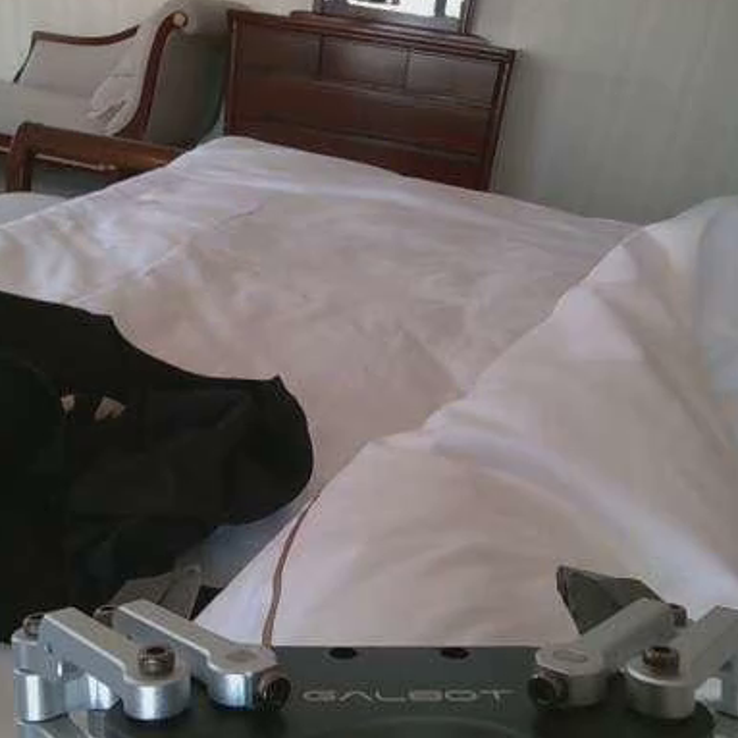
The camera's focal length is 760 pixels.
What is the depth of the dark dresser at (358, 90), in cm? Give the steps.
Physical size ≈ 113.5 cm
Edge pixels: (230, 65), (502, 118)
Size in pixels = √((502 − 230)² + (118 − 65)²) = 277 px
Distance = focal length × physical size / size in pixels = 760 × 113.5 / 277 = 311.4 cm
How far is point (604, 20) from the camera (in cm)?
311.0
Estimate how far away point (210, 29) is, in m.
2.978
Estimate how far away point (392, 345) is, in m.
0.813
